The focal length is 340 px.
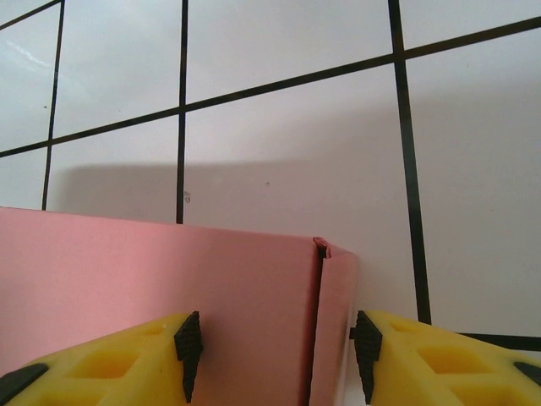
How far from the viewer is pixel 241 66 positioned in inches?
6.01

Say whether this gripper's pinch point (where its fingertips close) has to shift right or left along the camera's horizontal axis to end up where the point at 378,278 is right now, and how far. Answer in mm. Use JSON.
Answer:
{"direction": "right", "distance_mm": 36}

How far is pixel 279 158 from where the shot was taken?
13.8 centimetres

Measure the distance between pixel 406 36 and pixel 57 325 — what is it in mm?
167

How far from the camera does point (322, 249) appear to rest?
0.086 metres

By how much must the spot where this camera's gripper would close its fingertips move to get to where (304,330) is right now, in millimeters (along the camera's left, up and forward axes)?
(-7, 3, -9)

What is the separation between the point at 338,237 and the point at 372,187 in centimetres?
2.2

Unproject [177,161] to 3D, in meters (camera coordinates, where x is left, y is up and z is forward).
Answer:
(0.045, 0.022, 0.160)

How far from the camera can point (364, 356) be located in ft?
0.280

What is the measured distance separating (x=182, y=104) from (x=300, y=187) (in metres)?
0.076

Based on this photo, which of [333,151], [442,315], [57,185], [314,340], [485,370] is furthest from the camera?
[57,185]

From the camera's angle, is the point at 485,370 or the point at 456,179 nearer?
the point at 485,370

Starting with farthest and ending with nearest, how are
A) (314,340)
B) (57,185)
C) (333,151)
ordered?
1. (57,185)
2. (333,151)
3. (314,340)

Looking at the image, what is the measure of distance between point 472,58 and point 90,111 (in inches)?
7.49

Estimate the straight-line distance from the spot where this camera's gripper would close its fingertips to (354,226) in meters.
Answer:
0.049

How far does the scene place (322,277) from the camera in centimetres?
8.6

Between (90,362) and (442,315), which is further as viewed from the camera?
(442,315)

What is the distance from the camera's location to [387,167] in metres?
0.120

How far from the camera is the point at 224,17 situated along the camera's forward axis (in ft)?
0.528

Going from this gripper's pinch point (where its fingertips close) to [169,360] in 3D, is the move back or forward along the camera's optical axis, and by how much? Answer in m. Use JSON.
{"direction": "back", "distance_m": 0.024}

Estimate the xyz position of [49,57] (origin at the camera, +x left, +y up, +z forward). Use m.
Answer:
(0.144, 0.097, 0.215)

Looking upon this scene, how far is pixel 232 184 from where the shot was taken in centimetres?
14.6

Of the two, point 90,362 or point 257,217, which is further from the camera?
point 257,217

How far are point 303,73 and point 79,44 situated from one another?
154mm

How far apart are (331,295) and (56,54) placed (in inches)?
9.18

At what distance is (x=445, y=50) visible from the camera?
0.118m

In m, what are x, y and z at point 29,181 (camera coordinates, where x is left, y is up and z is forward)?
(0.150, 0.016, 0.205)
